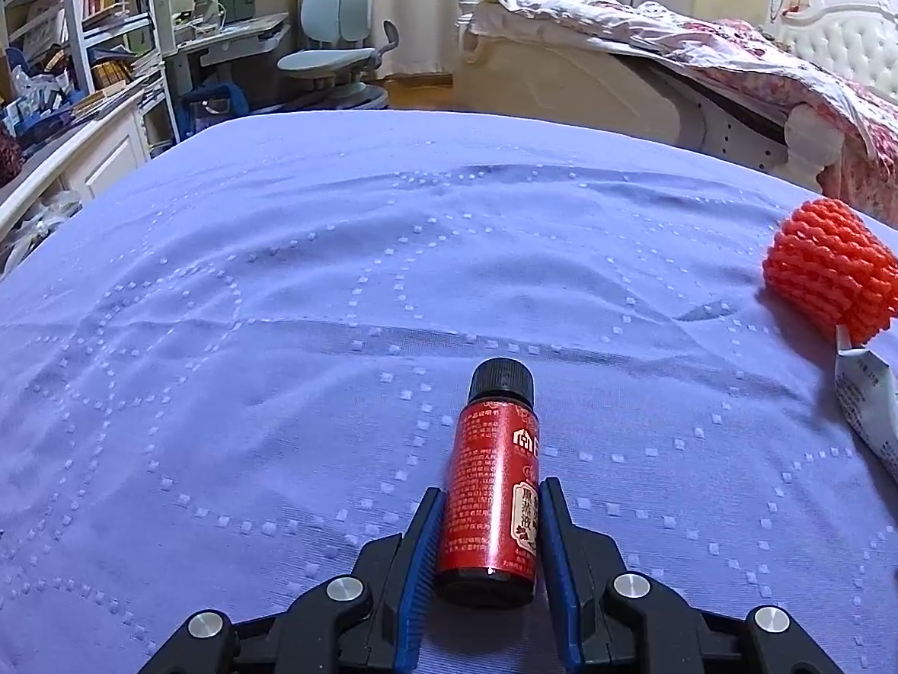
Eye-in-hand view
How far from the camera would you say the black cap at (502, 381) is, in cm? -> around 13.3 centimetres
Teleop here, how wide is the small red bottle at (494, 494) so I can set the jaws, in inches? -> around 0.9 inches
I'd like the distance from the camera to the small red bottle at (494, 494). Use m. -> around 0.106 metres
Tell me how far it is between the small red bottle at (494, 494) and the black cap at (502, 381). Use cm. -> around 3.8 centimetres
